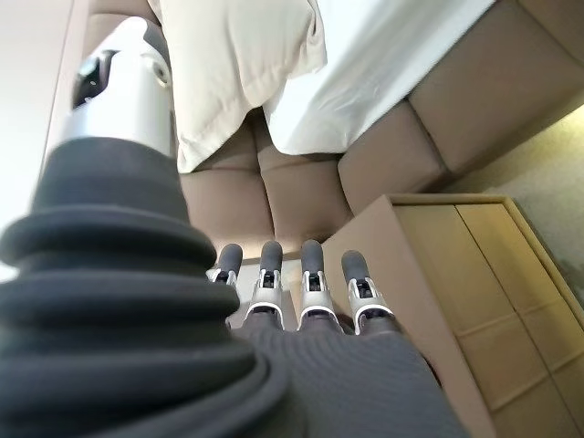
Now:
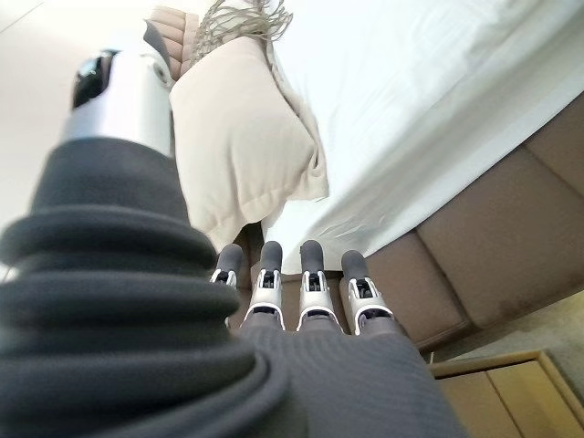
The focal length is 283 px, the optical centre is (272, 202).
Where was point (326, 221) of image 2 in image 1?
[324, 93]
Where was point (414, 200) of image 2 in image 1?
[409, 64]
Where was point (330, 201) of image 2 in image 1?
[328, 69]
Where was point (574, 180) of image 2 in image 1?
[553, 19]
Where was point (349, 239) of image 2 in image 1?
[346, 113]
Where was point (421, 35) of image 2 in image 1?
out of view
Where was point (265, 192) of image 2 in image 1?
[266, 71]
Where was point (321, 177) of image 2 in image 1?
[319, 44]
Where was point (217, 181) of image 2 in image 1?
[218, 61]
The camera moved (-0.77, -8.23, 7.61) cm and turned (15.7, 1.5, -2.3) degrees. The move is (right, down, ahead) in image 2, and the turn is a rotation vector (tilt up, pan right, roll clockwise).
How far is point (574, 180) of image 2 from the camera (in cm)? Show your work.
Match in image 1: (553, 19)
Lens distortion: too large to triangulate
Estimated depth ≈ 35.0 cm
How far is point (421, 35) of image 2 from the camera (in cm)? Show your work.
Match in image 1: out of view, so can't triangulate
Estimated depth ≈ 37.4 cm
